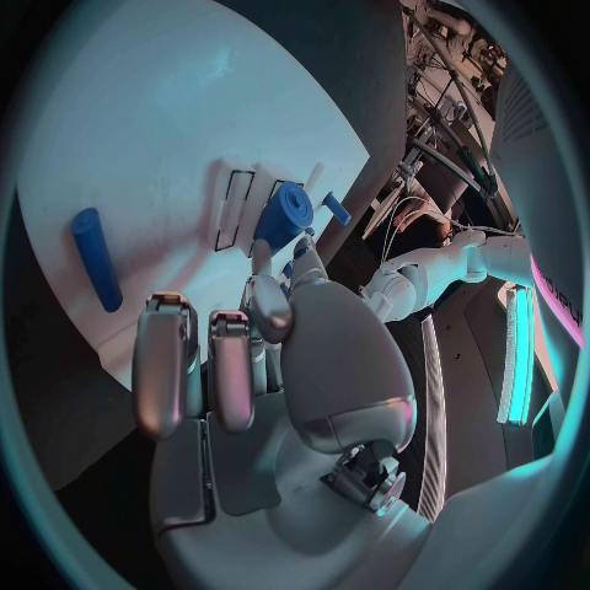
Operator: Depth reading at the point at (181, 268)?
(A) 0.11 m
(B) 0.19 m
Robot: (A)
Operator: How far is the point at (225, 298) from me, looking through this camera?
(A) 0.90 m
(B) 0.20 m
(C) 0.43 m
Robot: (B)
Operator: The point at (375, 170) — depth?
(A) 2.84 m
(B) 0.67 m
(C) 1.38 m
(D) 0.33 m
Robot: (D)
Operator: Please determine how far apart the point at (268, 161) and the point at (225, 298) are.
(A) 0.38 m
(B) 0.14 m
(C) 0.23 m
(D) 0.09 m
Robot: (B)
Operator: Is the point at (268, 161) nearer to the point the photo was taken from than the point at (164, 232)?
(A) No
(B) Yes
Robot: (A)
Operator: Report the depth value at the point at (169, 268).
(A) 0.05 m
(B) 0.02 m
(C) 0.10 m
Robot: (C)
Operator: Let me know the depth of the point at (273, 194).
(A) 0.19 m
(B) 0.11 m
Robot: (B)
